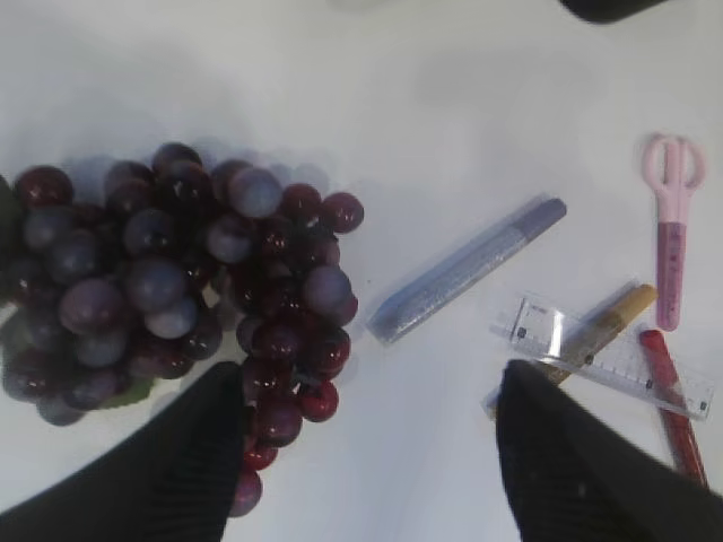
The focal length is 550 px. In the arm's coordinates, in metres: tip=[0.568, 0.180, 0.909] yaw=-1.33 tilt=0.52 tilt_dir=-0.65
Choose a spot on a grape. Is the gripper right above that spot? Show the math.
Grape: at (254, 191)
Going straight down, the gripper lands at: (268, 328)
Offset right in the image ≈ -0.007 m
Offset up in the image ≈ 0.049 m
Image right, in the arm's axes = (cos(yaw), sin(yaw)) = (cos(-1.33), sin(-1.33)) = (0.238, -0.971)
Image up, in the arm's axes = (-sin(yaw), cos(yaw)) = (0.971, 0.238)
Move = offset right × image right + offset up × image up = -0.007 × (0.238, -0.971) + 0.049 × (0.971, 0.238) = (0.046, 0.018) m
Goal = tip + move = (0.568, 0.180) + (0.046, 0.018) = (0.614, 0.198) m
Distance to move = √(0.046² + 0.018²) = 0.049 m
Lined up (within 0.02 m)? 0.049 ≥ 0.02, so no
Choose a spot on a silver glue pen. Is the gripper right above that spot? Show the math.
Silver glue pen: at (480, 256)
Going straight down, the gripper lands at: (268, 328)
Offset right in the image ≈ 0.124 m
Offset up in the image ≈ 0.022 m
Image right, in the arm's axes = (cos(yaw), sin(yaw)) = (cos(-1.33), sin(-1.33)) = (0.238, -0.971)
Image up, in the arm's axes = (-sin(yaw), cos(yaw)) = (0.971, 0.238)
Move = offset right × image right + offset up × image up = 0.124 × (0.238, -0.971) + 0.022 × (0.971, 0.238) = (0.051, -0.115) m
Goal = tip + move = (0.568, 0.180) + (0.051, -0.115) = (0.619, 0.065) m
Distance to move = √(0.051² + (-0.115)²) = 0.126 m
Lined up (within 0.02 m)? 0.126 ≥ 0.02, so no
